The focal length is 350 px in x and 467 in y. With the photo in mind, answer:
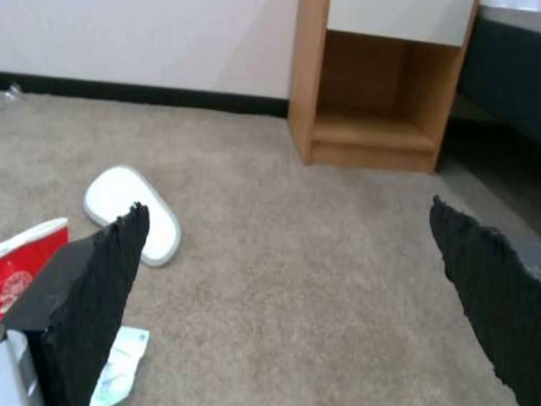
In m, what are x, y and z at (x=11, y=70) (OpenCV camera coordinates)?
(-0.842, -0.321, 1.115)

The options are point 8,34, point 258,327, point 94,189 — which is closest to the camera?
point 258,327

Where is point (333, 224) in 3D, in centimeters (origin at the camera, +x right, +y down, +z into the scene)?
(14.0, 3.6, 78.0)

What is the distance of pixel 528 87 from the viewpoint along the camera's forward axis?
0.78 m

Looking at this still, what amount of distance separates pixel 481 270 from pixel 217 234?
61.8 cm

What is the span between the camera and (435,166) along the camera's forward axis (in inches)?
42.50

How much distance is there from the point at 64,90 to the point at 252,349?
102.0cm

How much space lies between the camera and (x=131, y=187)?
68.7 centimetres

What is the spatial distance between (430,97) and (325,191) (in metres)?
0.42

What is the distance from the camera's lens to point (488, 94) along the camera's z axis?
0.88m

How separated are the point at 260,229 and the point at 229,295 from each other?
6.84 inches

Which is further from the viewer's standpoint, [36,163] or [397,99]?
[397,99]

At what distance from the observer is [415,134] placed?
1059 millimetres

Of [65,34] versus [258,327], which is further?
[65,34]

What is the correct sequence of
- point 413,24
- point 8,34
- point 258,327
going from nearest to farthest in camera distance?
point 258,327
point 413,24
point 8,34

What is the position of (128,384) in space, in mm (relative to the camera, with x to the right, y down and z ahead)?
(-174, 168, 416)

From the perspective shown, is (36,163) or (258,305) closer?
(258,305)

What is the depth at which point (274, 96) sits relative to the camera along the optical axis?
1.24 meters

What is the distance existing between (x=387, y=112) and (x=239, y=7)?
55.2 cm

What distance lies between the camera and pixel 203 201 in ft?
2.57

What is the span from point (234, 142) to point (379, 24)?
0.46 metres

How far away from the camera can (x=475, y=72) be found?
92.5 centimetres

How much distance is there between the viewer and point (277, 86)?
1.22 meters
